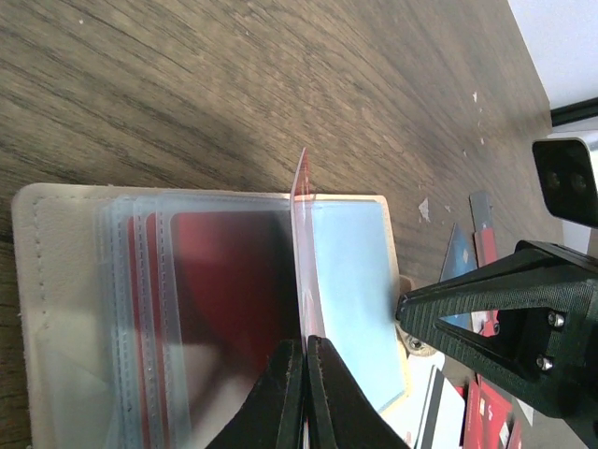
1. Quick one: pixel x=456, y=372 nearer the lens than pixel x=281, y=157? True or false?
False.
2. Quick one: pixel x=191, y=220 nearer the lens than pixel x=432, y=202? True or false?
True.
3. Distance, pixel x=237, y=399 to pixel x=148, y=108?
92 mm.
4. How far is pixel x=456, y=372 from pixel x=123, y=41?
260 mm.
